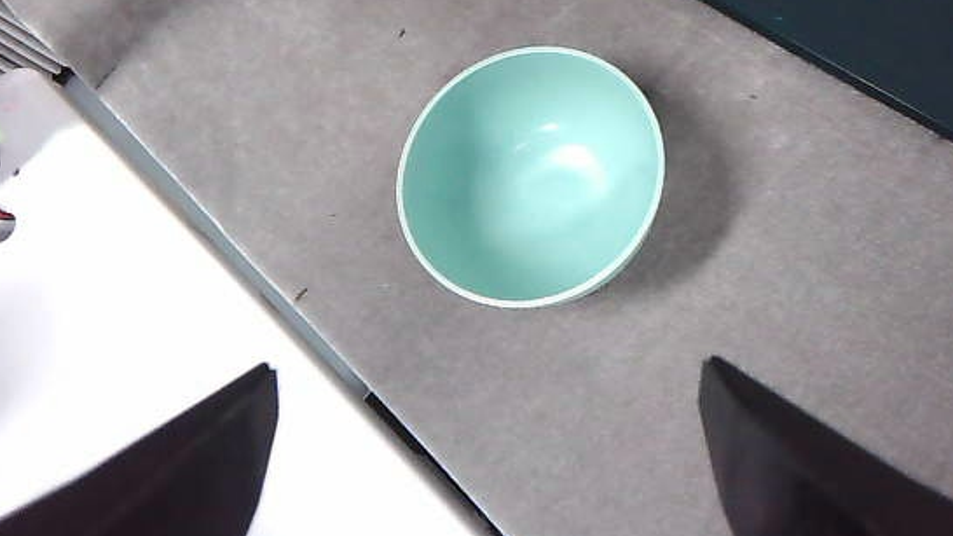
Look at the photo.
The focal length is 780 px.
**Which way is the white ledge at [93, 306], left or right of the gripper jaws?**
left

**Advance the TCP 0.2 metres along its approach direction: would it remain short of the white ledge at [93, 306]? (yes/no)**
Yes

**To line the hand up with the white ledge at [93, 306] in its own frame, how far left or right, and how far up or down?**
Left: 0.227 metres, down: 0.151 metres

